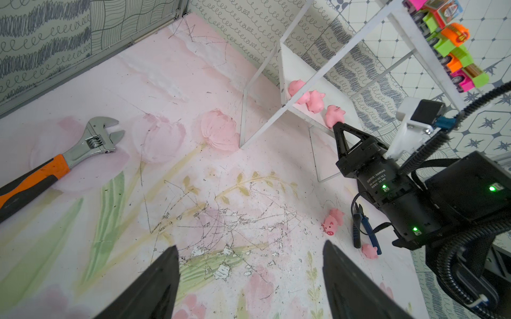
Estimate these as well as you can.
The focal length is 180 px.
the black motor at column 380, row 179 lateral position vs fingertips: Right: 18.9 cm.
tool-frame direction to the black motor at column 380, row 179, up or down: Down.
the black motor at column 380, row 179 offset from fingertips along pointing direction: 15.7 cm.
